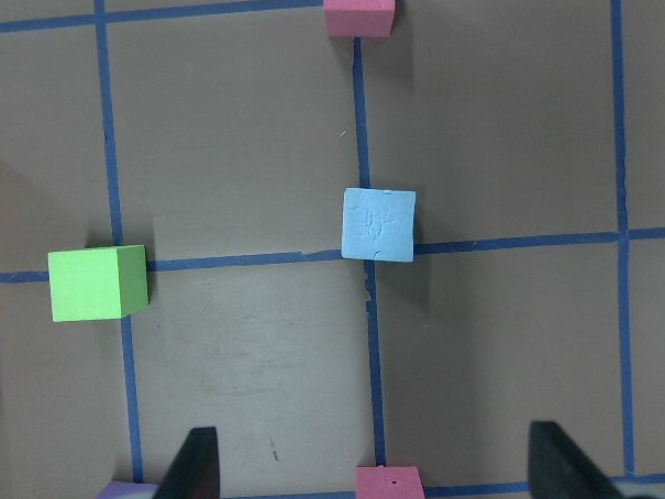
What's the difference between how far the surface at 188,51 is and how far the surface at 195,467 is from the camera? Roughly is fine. Taking the surface at 195,467 as the reference, the surface at 188,51 is farther away by 14 in.
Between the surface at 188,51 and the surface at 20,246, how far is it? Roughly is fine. The surface at 188,51 lies at a distance from the surface at 20,246 of about 10 in.
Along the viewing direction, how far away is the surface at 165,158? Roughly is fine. From the lens, the surface at 165,158 is about 19 in away.
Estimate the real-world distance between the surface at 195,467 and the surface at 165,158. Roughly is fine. The distance of the surface at 195,467 from the surface at 165,158 is about 16 in.
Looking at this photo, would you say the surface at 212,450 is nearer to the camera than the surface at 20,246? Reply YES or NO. YES
